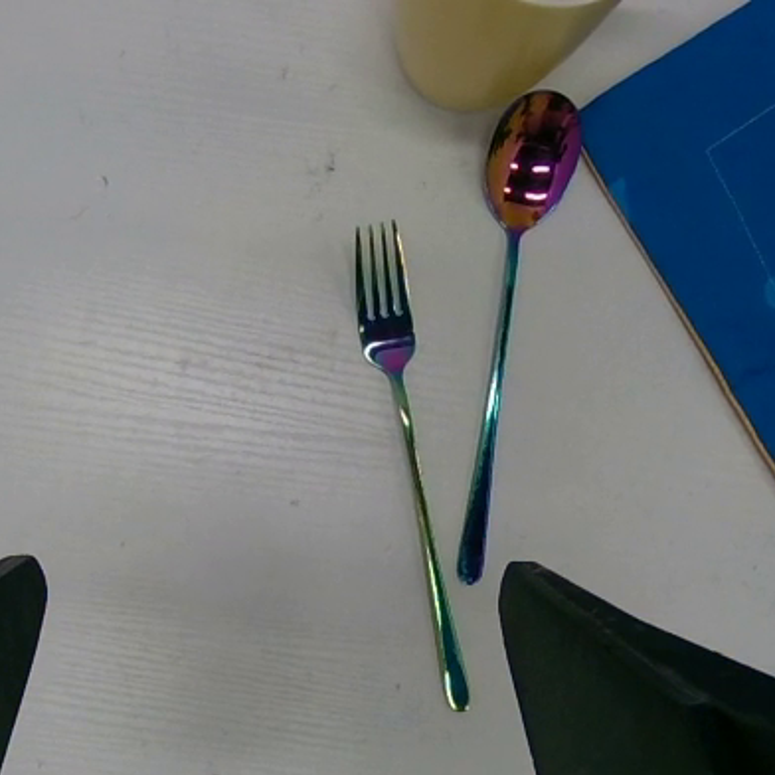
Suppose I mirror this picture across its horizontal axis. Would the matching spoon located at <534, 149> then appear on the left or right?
right

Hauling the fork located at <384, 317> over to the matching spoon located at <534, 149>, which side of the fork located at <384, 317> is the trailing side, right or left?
left

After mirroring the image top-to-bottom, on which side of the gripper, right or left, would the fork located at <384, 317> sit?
right

